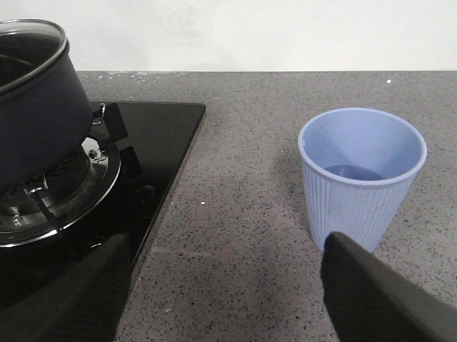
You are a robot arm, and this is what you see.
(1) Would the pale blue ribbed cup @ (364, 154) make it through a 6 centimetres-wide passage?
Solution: Nope.
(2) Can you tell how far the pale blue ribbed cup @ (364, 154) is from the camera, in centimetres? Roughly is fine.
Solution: 28 centimetres.
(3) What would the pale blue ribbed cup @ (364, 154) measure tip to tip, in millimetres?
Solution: 111 millimetres.
